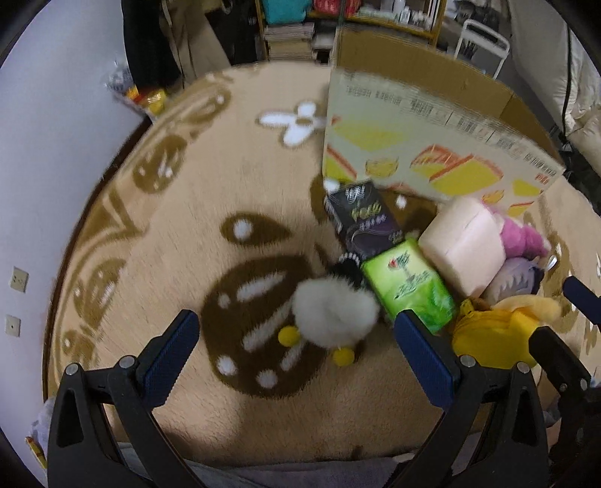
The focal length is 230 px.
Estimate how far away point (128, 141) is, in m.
0.823
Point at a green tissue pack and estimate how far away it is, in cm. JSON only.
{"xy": [407, 285], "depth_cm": 15.3}
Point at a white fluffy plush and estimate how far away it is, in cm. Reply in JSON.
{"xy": [334, 313], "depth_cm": 13.9}
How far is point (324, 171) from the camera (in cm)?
20.2
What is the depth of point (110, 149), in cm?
74.1
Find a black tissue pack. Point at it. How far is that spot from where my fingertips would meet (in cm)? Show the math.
Where the fingertips would meet: pixel (296, 305), depth ≈ 13.1 cm
Black tissue pack: pixel (362, 220), depth ≈ 17.9 cm
Ahead = object depth - fingertip depth = 17.9 - 13.1 = 4.8 cm
Right of the fingertips ≈ 5.2 cm
Down from the fingertips ≈ -5.4 cm
Straight-line distance = sqrt(ahead^2 + right^2 + down^2) = sqrt(4.8^2 + 5.2^2 + (-5.4)^2) = 8.9 cm
